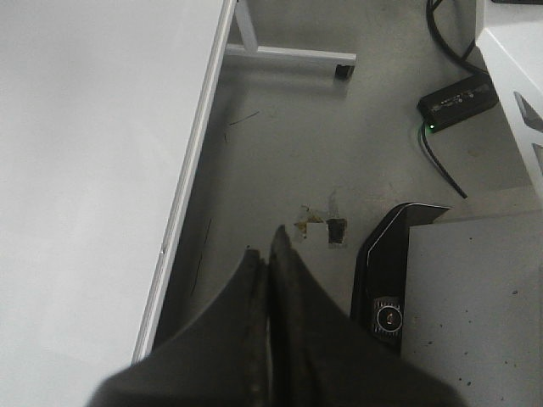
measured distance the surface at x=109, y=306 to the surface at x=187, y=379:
34.0 cm
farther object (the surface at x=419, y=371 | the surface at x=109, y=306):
the surface at x=109, y=306
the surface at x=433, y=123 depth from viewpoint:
108.0 cm
